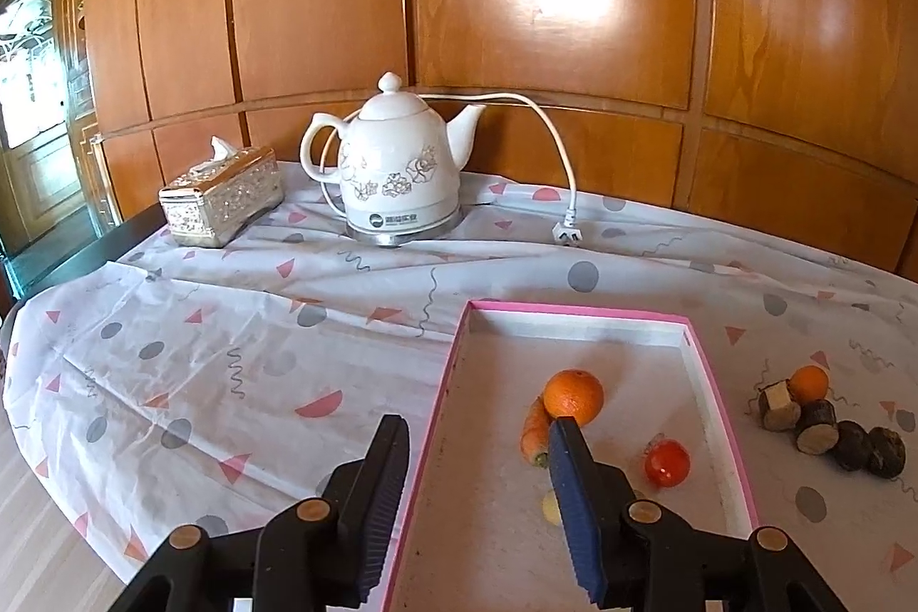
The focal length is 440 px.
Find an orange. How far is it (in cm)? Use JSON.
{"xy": [572, 392], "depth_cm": 26.8}
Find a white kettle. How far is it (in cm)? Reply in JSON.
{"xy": [402, 160], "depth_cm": 46.3}
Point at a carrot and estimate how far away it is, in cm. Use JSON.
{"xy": [533, 440], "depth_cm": 25.3}
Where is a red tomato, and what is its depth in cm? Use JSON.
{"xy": [667, 463], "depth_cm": 23.3}
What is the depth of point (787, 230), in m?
0.485
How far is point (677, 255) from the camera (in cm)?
47.9
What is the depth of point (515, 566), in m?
0.205
